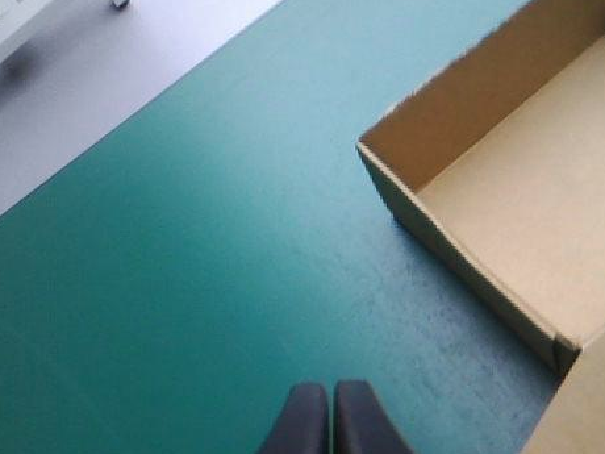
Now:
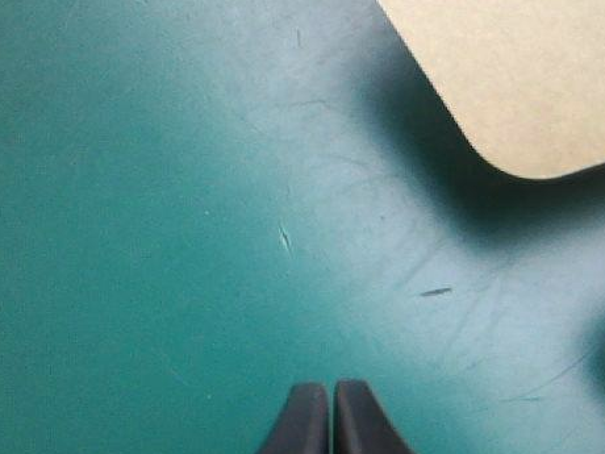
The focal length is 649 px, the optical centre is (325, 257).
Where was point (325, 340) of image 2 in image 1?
out of view
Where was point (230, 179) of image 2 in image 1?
out of view
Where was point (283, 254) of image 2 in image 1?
out of view
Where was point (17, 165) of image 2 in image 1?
out of view
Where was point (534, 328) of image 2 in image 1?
out of view
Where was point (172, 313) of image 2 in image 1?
out of view
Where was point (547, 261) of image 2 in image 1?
out of view
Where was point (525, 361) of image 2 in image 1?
out of view
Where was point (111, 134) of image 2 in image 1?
out of view
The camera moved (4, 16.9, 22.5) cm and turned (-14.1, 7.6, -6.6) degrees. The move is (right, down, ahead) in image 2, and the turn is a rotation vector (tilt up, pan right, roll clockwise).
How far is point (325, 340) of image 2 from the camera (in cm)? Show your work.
In image 1: out of view, so can't triangulate
Estimated depth ≈ 20.1 cm
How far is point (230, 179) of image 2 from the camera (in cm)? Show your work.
In image 1: out of view, so can't triangulate
Estimated depth ≈ 21.7 cm
